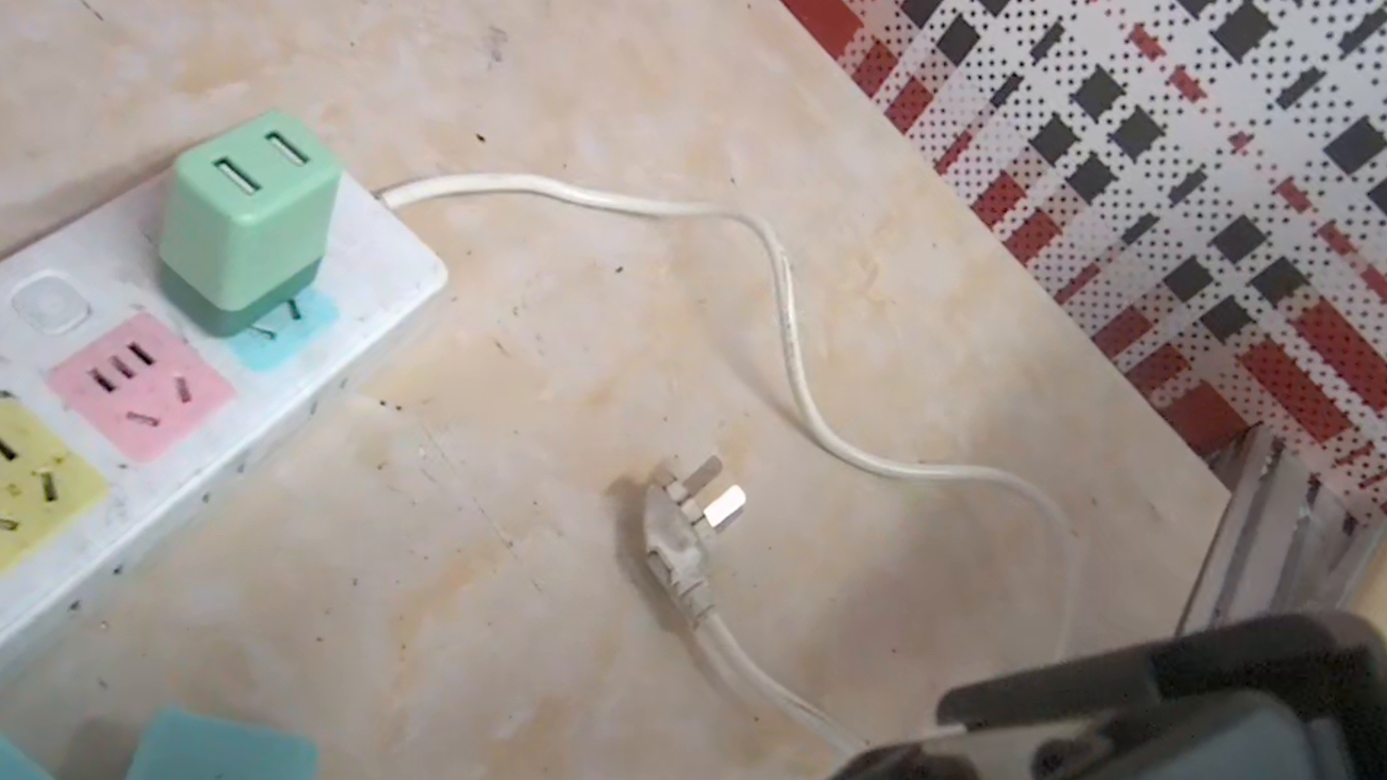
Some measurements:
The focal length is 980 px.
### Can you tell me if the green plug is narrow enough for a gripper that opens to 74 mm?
Yes.

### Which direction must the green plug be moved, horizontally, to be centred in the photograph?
Right.

